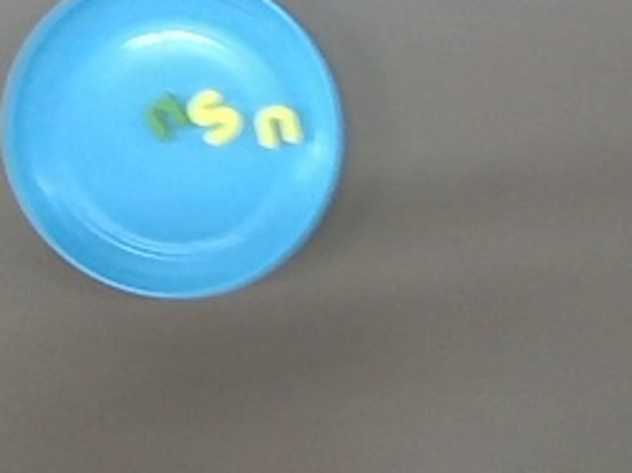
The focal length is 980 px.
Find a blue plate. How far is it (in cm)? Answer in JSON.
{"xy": [174, 119], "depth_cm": 58.9}
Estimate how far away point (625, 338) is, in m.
0.63
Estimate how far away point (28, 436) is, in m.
0.63
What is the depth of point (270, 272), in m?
0.61
